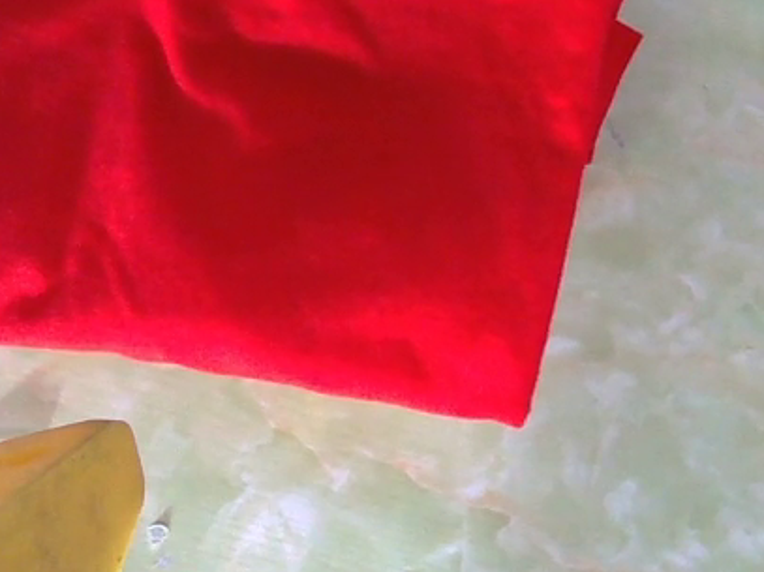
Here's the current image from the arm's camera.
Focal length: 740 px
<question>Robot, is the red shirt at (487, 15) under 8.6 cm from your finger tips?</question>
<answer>No</answer>
